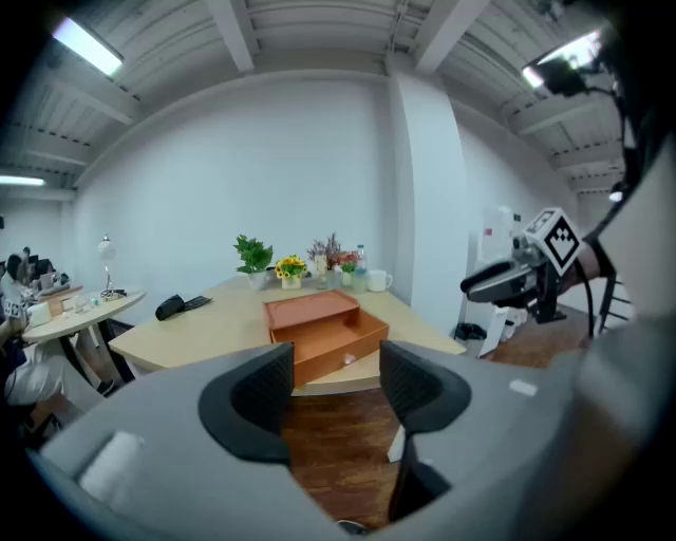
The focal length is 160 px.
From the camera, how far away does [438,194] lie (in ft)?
3.315

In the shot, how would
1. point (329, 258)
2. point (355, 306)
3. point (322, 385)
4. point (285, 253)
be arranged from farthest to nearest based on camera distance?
1. point (285, 253)
2. point (329, 258)
3. point (355, 306)
4. point (322, 385)

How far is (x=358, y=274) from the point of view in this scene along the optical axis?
0.712 metres

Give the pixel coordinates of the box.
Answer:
[316,323]

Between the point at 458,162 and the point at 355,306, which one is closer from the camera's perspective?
the point at 355,306

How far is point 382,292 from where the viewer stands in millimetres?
721

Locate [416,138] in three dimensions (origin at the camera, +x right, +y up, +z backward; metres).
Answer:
(0.576, 0.955, -0.907)

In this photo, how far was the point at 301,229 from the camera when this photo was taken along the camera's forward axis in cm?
115.7

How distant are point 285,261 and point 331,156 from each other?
0.924 meters

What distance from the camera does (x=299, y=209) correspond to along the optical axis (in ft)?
3.706

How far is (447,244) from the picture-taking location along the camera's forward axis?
108.2cm

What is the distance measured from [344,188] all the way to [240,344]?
1.186 m

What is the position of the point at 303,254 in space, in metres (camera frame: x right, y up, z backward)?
(-0.262, 0.113, -1.191)

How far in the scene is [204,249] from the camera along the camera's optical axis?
3.453 ft

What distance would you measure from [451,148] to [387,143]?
0.538 meters

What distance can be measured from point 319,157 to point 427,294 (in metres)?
1.326

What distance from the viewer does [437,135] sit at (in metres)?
0.908

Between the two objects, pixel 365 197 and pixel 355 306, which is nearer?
pixel 355 306
